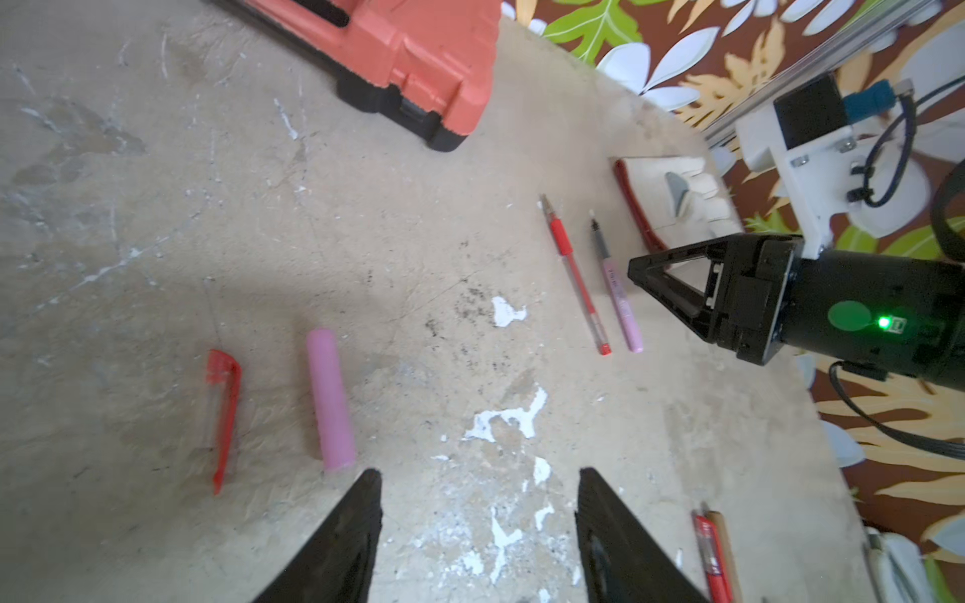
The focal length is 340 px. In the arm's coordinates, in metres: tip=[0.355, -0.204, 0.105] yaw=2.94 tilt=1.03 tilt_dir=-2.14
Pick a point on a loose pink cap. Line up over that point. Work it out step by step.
Loose pink cap: at (330, 401)
Spot straight below the gripper: (380, 488)
Offset right in the image ≈ -0.031 m
Offset up in the image ≈ 0.032 m
Image right, in the arm's axes = (cos(yaw), sin(yaw)) = (cos(2.94), sin(2.94)) = (-0.980, 0.200)
Image up, in the arm's axes = (-sin(yaw), cos(yaw)) = (-0.200, -0.980)
Move = offset right · image right + offset up · image up = -0.031 · (-0.980, 0.200) + 0.032 · (-0.200, -0.980) = (0.024, -0.038) m
Target = tip + move = (0.355, -0.204) + (0.024, -0.038) = (0.379, -0.242) m
Distance to move = √(0.024² + (-0.038)²) = 0.045 m
Lined up already (within 0.02 m)? 0.045 ≥ 0.02, so no
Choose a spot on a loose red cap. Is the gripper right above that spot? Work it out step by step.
Loose red cap: at (231, 397)
Spot straight below the gripper: (380, 488)
Offset right in the image ≈ -0.068 m
Offset up in the image ≈ 0.033 m
Image right, in the arm's axes = (cos(yaw), sin(yaw)) = (cos(2.94), sin(2.94)) = (-0.980, 0.200)
Image up, in the arm's axes = (-sin(yaw), cos(yaw)) = (-0.200, -0.980)
Move = offset right · image right + offset up · image up = -0.068 · (-0.980, 0.200) + 0.033 · (-0.200, -0.980) = (0.060, -0.046) m
Target = tip + move = (0.355, -0.204) + (0.060, -0.046) = (0.415, -0.250) m
Distance to move = √(0.060² + (-0.046)²) = 0.076 m
Lined up (within 0.02 m)? 0.076 ≥ 0.02, so no
